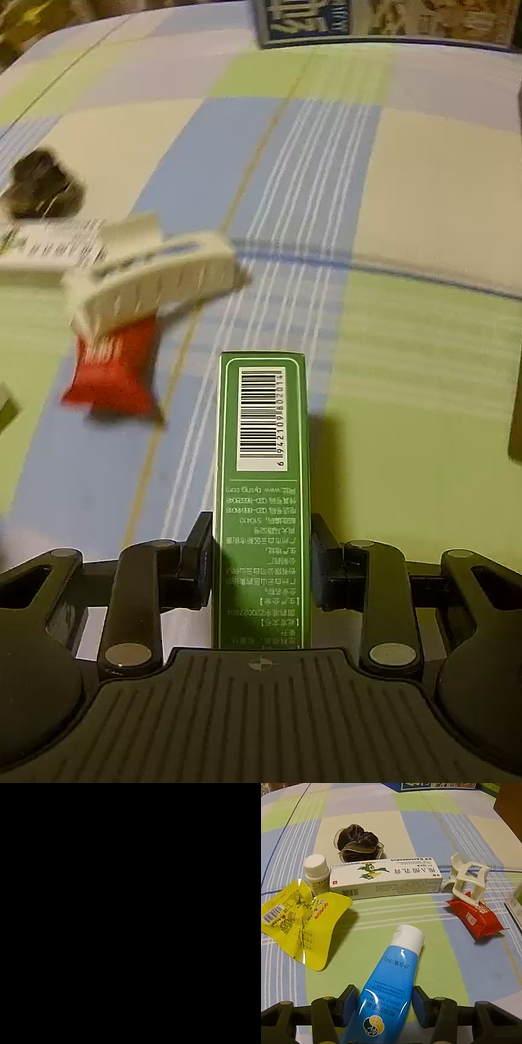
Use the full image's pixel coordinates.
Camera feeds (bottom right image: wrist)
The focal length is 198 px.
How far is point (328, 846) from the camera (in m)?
0.26
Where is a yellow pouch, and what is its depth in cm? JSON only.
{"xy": [297, 920], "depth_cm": 18.1}
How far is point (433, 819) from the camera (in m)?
0.31
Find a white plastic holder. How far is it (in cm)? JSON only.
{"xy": [467, 879], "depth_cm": 17.6}
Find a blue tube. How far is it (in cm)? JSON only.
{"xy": [392, 983], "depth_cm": 14.7}
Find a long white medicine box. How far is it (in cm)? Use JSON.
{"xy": [387, 881], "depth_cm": 20.3}
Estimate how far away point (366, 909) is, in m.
0.21
